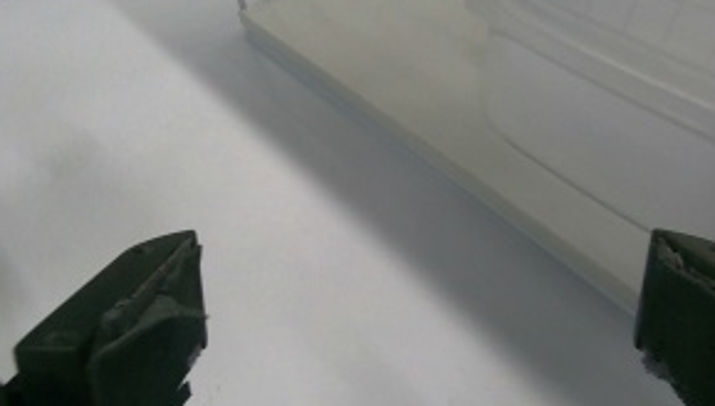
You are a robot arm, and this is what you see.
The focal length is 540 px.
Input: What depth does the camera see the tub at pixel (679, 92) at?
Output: Roughly 14.8cm.
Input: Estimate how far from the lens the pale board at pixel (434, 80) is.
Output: The depth is 26.2cm.
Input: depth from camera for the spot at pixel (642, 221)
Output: The camera is 19.2cm from the spot at pixel (642, 221).
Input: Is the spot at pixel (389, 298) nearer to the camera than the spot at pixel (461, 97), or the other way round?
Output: It's the spot at pixel (389, 298).
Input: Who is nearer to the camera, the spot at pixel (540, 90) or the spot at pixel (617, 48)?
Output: That would be the spot at pixel (617, 48).
